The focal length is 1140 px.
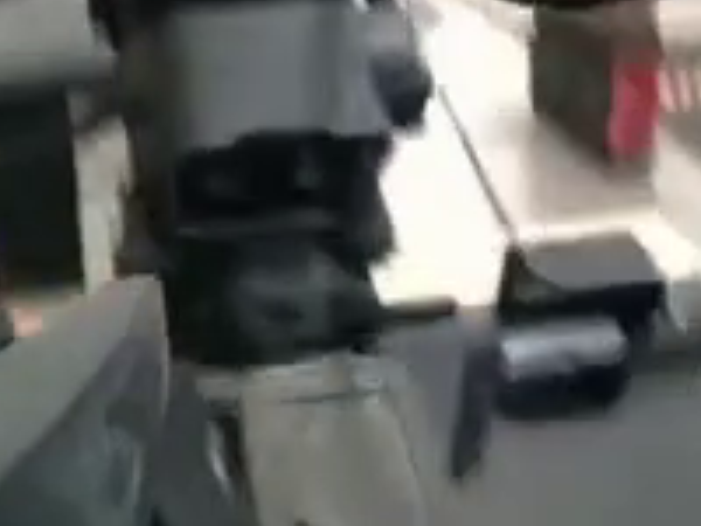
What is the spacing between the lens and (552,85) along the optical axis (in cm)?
331.1

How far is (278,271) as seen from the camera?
0.26 m

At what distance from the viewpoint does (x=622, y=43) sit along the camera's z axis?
3.01m

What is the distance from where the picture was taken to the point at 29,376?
8.4 centimetres

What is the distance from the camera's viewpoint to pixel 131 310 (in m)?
0.10
